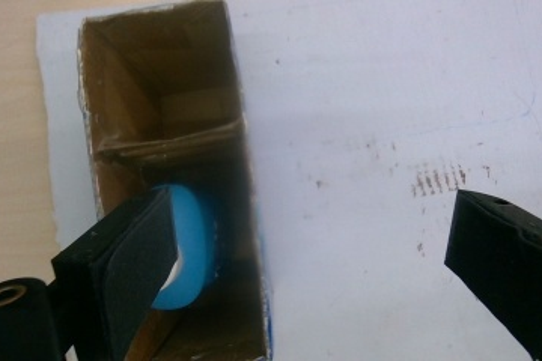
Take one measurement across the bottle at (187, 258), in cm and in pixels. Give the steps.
Real span ≈ 7.4 cm
Edges: (180, 308), (196, 196)
Span in the image = √((196 − 180)² + (308 − 196)²) = 113 px
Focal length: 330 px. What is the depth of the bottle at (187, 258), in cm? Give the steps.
Distance = focal length × real span ÷ span in the image = 330 × 7.4 ÷ 113 = 21.6 cm
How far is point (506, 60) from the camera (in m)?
0.416
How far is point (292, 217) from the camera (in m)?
0.383
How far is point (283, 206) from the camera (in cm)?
38.3
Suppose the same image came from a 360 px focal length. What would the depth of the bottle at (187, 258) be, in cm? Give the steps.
Distance = focal length × real span ÷ span in the image = 360 × 7.4 ÷ 113 = 23.6 cm
